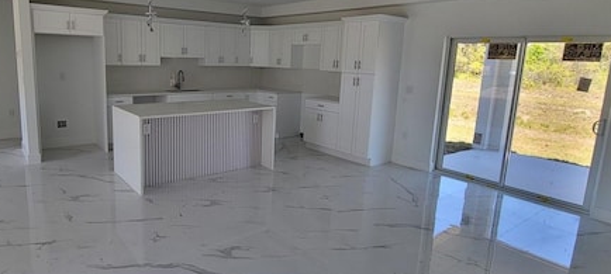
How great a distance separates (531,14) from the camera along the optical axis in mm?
4554

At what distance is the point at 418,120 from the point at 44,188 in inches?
189

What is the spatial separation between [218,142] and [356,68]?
227 cm

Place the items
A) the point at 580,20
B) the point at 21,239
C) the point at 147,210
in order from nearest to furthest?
the point at 21,239
the point at 147,210
the point at 580,20

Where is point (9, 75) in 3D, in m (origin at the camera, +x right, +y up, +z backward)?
(-4.88, 1.01, -5.69)

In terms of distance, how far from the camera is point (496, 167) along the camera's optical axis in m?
5.17

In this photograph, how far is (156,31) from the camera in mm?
5995

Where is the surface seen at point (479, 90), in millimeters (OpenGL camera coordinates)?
(2127, 596, -5203)

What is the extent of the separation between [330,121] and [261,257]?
11.2 ft

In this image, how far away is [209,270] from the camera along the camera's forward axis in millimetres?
2727

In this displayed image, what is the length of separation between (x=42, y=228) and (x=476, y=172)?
4.96 meters

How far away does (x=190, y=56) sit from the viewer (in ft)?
21.5

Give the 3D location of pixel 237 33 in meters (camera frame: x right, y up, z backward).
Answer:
(-1.32, 1.97, -7.12)

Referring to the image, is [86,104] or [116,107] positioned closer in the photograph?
[116,107]

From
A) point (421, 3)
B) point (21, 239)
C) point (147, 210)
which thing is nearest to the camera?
point (21, 239)

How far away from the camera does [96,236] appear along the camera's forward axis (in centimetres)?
301

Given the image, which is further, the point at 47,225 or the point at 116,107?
the point at 116,107

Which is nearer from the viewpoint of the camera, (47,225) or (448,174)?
(47,225)

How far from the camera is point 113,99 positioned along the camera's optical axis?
549 centimetres

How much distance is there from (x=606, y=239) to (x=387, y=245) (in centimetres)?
204

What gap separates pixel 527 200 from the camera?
482cm

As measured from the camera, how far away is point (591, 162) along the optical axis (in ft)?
14.5

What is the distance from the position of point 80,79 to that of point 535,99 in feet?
20.2
